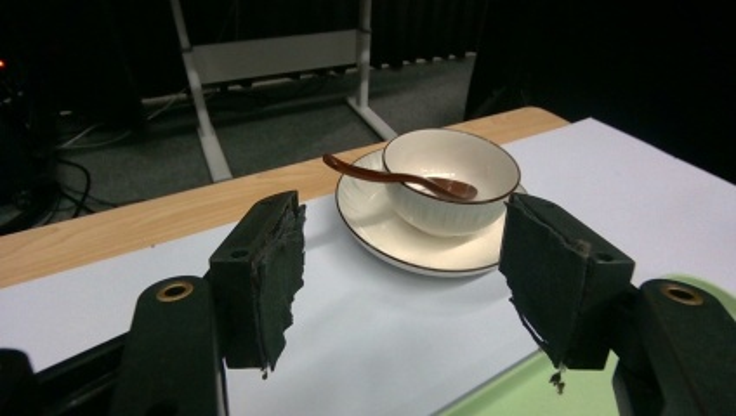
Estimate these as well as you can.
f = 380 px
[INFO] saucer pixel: 382,229
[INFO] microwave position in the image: Not in the image.
